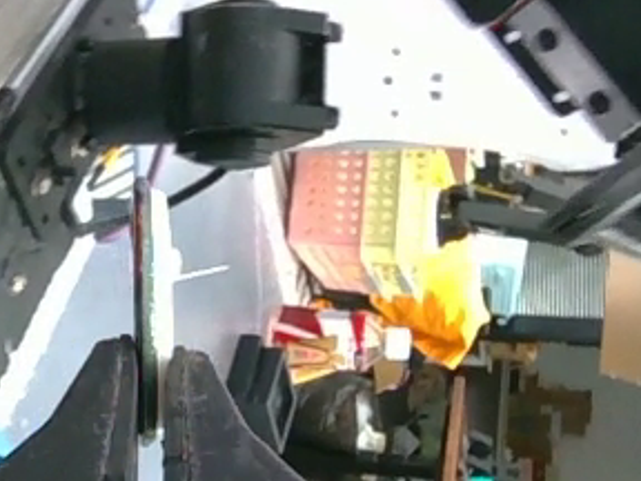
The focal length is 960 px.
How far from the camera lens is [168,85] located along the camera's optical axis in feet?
1.744

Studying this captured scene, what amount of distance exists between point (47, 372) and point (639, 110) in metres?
0.389

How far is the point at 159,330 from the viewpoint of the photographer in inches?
5.31

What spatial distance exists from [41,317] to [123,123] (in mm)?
120

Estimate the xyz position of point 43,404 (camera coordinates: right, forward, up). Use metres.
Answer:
(-0.159, 0.534, -0.094)

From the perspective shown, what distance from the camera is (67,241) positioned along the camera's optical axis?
1.820ft

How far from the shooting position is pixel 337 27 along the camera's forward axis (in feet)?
1.719

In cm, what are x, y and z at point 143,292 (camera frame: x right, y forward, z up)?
(-2.6, 13.8, -0.8)

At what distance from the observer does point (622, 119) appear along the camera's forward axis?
9.66 inches

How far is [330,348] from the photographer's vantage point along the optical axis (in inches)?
38.33

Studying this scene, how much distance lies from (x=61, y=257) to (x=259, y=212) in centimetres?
41.7

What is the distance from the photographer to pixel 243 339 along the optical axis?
89.4cm

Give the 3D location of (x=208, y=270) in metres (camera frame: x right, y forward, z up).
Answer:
(-0.097, 0.807, -0.025)

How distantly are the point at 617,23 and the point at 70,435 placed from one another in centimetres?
19.0

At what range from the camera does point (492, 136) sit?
0.578m

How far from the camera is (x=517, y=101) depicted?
57.7 centimetres
